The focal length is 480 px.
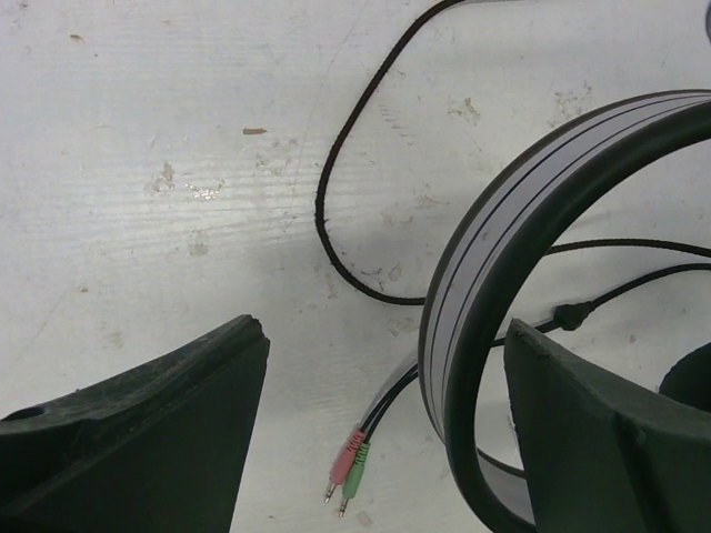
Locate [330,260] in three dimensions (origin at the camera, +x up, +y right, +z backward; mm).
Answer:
(3, -14, -280)

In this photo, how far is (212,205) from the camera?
0.272 meters

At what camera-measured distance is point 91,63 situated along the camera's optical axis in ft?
0.854

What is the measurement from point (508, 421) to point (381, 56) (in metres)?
0.238

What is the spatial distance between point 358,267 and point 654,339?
0.690 feet

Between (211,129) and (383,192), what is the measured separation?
0.101m

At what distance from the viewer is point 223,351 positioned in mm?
117

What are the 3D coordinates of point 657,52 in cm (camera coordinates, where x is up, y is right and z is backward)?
(13.9, 19.6, -29.6)

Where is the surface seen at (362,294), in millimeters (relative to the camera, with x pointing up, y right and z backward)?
(-17, 5, -285)

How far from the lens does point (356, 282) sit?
0.280 m

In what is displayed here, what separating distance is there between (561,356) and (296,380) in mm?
204

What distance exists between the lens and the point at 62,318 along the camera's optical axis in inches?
10.55

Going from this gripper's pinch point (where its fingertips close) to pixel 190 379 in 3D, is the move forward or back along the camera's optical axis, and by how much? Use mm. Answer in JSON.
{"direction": "back", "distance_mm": 49}

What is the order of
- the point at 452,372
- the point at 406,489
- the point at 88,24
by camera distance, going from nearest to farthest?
the point at 452,372 → the point at 88,24 → the point at 406,489

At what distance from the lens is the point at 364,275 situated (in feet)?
0.934

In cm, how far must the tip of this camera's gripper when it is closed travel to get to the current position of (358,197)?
14.5

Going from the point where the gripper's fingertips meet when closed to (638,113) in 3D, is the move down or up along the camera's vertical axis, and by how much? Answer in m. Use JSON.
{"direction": "up", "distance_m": 0.055}

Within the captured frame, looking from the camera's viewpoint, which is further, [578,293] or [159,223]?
[578,293]

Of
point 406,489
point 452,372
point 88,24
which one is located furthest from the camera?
point 406,489

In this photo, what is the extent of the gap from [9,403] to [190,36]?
8.57 inches

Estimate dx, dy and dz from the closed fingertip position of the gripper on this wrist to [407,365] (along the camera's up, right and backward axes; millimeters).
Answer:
(-42, 24, -142)

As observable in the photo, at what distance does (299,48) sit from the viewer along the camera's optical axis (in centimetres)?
27.1

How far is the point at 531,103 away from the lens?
0.947 feet

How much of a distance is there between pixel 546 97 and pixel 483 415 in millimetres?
204

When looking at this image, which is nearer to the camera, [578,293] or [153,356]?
[153,356]

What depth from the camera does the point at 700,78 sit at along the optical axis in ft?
0.986

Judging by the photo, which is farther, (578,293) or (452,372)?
(578,293)
